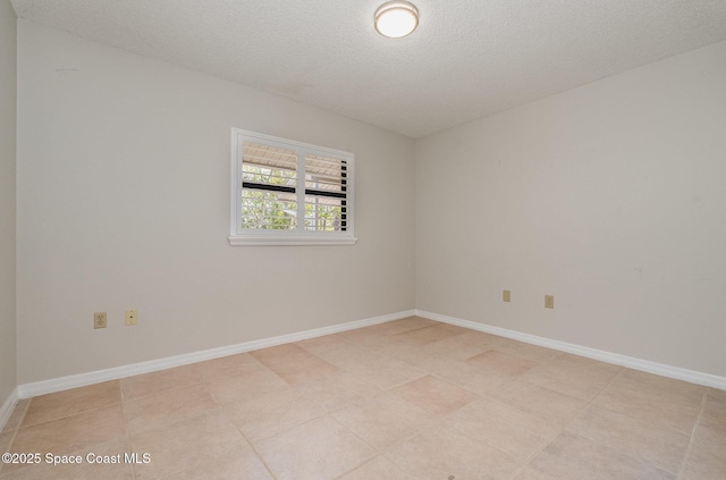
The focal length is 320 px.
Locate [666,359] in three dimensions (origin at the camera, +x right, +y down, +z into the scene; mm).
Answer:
(2241, 880, 2393)

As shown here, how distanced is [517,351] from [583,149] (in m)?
1.86

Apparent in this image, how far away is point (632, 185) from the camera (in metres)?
2.56

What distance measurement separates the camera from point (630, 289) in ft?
8.41

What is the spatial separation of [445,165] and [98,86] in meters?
3.32

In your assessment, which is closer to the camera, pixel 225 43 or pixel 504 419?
pixel 504 419

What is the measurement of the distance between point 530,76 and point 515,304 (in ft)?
6.89

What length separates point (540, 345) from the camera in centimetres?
305

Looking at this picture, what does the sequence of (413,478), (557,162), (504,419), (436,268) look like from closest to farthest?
(413,478)
(504,419)
(557,162)
(436,268)

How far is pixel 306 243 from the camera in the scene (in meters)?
3.24

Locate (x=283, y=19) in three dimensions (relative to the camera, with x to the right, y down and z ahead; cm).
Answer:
(-50, -139, 204)

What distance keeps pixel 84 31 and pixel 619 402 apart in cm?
416

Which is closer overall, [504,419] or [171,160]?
[504,419]

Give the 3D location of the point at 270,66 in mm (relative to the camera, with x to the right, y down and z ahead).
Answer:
(-729, -1369, 2555)

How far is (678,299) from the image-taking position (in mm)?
2354

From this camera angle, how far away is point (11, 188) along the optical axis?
6.29 ft

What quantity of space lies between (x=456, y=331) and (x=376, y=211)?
1.63 meters

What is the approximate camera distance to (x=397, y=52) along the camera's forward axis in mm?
2377

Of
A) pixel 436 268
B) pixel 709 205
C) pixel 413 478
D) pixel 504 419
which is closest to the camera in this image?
pixel 413 478

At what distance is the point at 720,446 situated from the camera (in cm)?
156

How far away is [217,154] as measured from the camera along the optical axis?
2.73m

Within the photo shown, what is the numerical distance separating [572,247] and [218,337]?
3175 millimetres

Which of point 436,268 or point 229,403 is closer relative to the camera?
point 229,403
